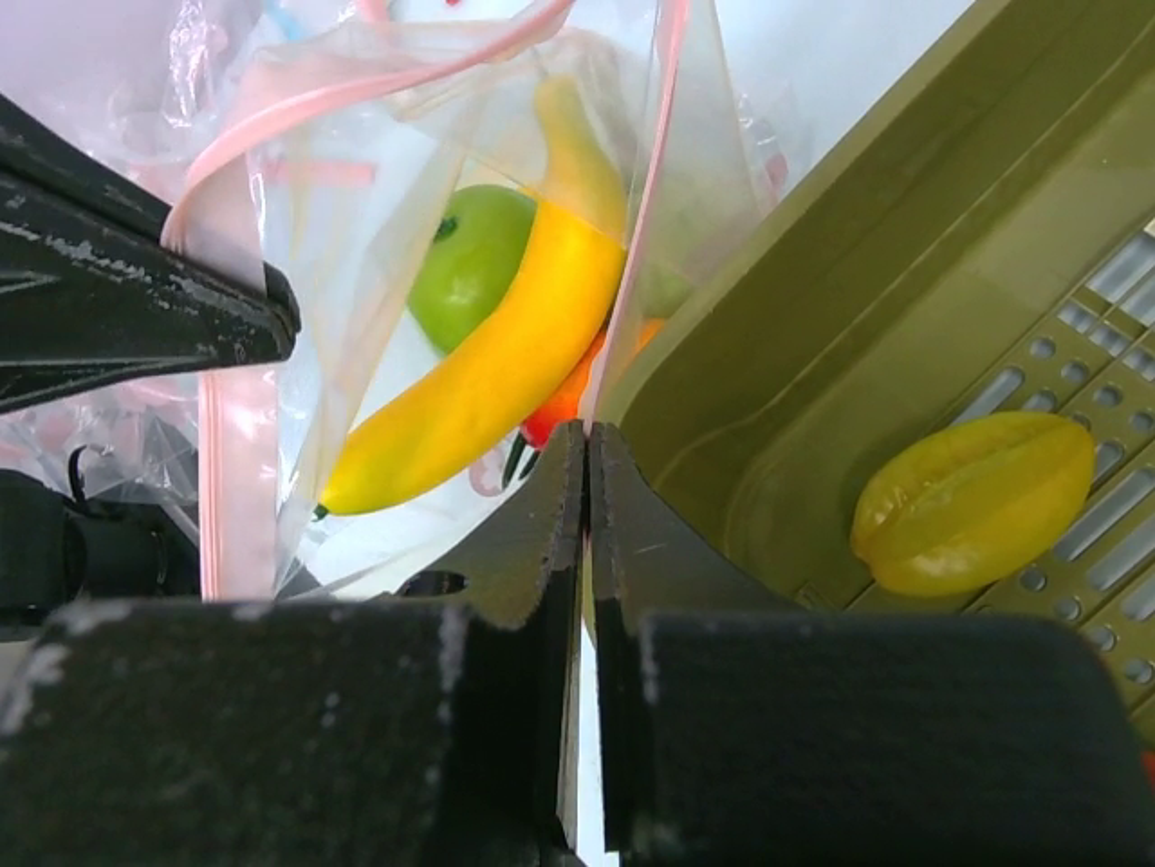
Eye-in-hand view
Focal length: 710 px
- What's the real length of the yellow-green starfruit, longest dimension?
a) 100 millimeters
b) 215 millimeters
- a
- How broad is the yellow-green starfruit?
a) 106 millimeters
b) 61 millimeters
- b
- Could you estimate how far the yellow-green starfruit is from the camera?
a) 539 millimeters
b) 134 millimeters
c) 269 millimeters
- c
